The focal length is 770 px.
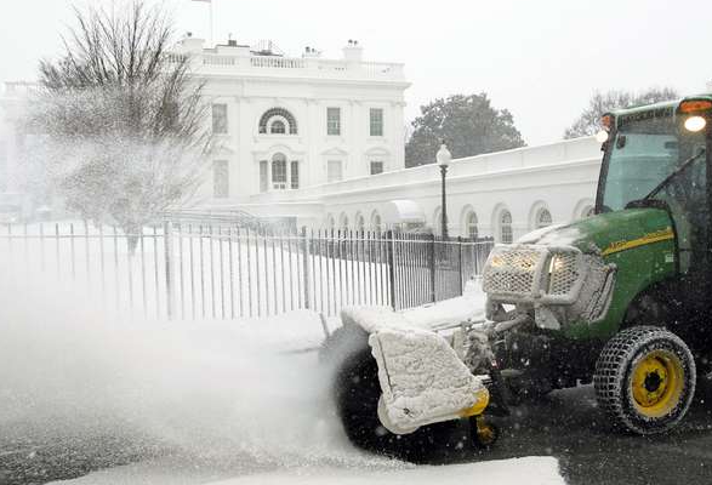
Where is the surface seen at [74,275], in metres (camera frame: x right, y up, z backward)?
(-3.91, -0.46, -10.80)

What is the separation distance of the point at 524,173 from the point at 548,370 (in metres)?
23.8

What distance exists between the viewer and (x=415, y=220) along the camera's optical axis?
35.4 meters

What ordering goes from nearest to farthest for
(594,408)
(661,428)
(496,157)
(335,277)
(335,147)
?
(661,428), (594,408), (335,277), (496,157), (335,147)

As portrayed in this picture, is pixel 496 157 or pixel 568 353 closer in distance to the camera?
pixel 568 353

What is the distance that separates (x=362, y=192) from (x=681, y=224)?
127ft

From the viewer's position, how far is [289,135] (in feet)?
204

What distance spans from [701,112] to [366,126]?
2325 inches

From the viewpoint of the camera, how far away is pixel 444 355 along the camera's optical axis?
4.84 meters

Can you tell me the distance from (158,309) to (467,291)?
18.9 ft

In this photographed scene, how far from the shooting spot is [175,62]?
23095 mm

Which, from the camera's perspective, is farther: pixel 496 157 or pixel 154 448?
pixel 496 157

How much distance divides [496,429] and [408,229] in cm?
2809

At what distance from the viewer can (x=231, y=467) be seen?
16.7ft

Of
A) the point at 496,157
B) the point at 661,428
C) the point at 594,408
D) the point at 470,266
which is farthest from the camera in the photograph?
the point at 496,157

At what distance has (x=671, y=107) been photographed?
6173 mm

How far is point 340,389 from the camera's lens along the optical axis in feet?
18.0

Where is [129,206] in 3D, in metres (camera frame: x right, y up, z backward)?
(-5.61, 0.89, -19.20)

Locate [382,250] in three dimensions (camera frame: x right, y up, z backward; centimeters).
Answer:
(45, -13, -1291)

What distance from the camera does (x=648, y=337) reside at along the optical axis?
5.43 m

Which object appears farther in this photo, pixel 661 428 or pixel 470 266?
pixel 470 266

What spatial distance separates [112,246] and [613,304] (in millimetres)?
10637

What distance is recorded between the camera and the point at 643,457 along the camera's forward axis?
5.06m
